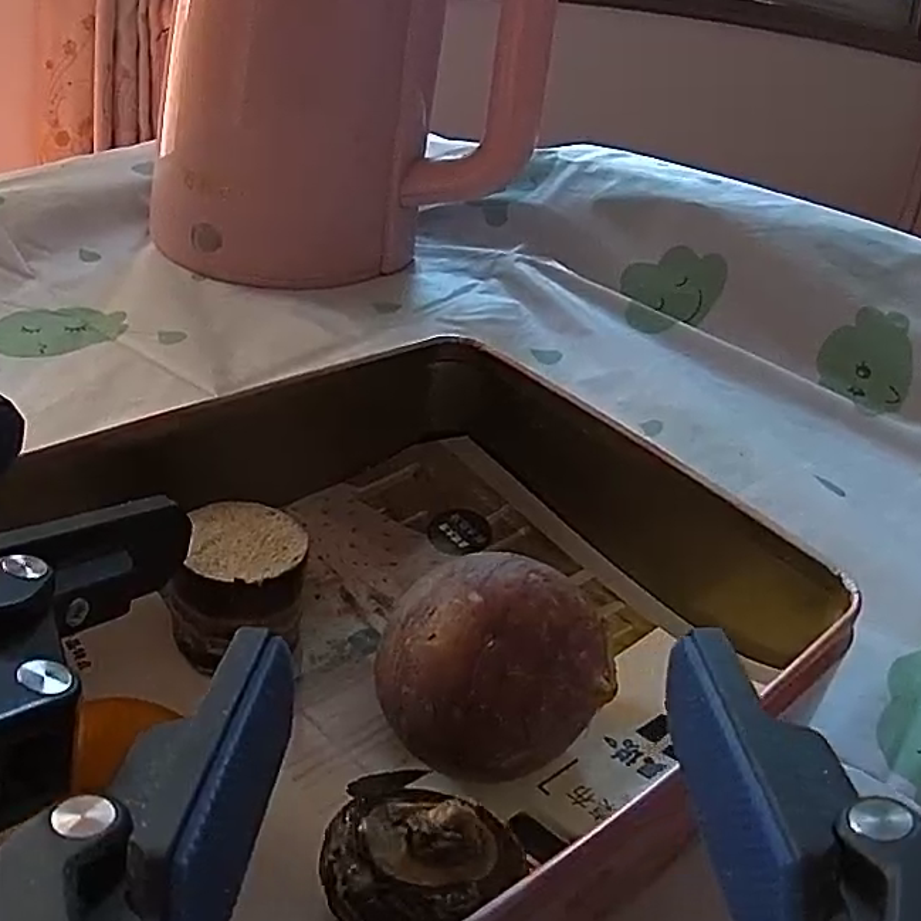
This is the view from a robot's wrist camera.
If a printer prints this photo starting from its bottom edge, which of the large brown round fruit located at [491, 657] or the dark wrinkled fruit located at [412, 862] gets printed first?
the dark wrinkled fruit
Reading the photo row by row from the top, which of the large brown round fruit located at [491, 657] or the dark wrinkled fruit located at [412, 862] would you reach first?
the large brown round fruit
